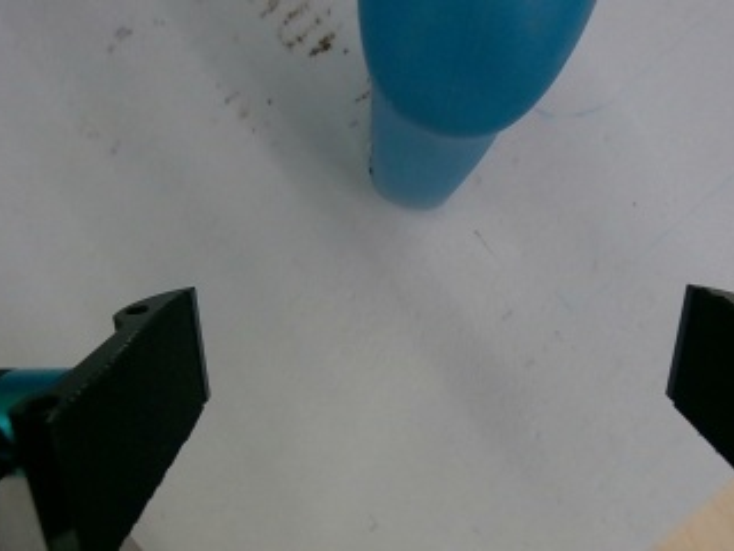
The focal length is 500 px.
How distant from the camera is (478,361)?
254mm

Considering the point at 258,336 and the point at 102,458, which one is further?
the point at 258,336

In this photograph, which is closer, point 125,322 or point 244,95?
point 125,322

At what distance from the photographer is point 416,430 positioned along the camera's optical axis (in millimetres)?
254

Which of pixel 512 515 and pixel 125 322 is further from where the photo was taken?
pixel 512 515

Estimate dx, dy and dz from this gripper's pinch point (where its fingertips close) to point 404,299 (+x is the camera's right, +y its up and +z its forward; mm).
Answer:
(7, -4, 142)

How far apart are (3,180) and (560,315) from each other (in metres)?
0.294

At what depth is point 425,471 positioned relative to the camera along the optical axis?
255 millimetres

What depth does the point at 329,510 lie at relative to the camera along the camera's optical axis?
255 millimetres

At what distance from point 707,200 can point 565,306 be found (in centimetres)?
9.3

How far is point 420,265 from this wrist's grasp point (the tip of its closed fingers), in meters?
0.144

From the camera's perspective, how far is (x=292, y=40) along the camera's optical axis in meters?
0.255

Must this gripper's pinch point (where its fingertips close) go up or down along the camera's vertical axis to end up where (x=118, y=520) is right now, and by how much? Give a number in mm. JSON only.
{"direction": "down", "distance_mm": 26}

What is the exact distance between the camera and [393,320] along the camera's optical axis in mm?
254

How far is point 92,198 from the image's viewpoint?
0.842 feet

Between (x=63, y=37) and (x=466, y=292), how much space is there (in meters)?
0.244

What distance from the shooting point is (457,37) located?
0.095 m

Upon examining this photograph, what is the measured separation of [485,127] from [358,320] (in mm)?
159

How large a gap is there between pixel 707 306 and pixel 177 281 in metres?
0.231

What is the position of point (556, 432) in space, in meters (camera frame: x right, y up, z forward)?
(0.098, -0.081, 0.253)

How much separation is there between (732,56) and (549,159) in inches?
4.36

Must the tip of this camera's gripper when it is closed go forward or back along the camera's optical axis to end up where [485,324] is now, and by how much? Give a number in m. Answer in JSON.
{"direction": "forward", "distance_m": 0.142}

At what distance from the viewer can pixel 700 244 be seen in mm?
252

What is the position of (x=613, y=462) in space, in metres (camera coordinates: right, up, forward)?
(0.128, -0.097, 0.253)

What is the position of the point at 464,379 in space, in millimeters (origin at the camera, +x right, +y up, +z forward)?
(50, -53, 254)
